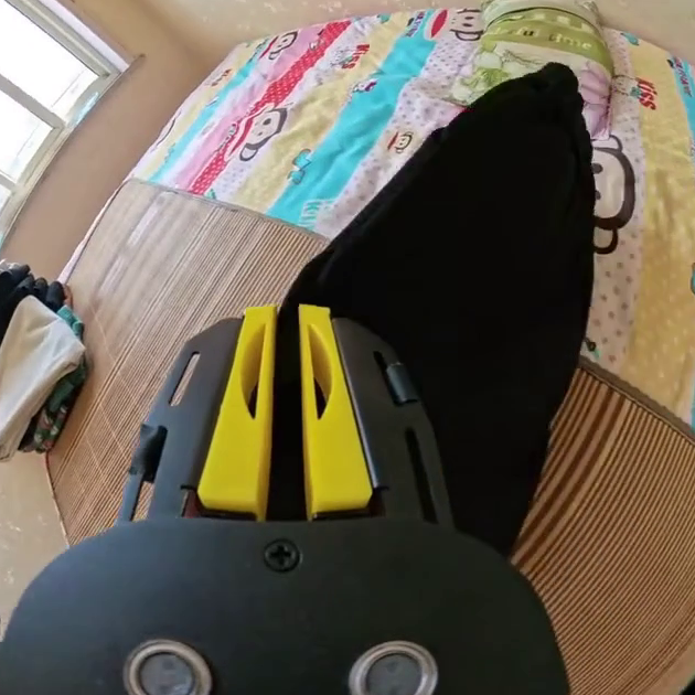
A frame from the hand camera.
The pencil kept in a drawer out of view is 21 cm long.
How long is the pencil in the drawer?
The pencil is 21 cm long.

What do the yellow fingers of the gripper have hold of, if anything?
The gripper is holding a piece of black cloth.

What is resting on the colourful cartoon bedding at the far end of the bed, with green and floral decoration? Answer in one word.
Pillow

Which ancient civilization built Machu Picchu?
The Inca

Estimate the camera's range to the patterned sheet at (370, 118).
425 mm

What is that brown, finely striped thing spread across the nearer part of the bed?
It is a bamboo-style sleeping mat.

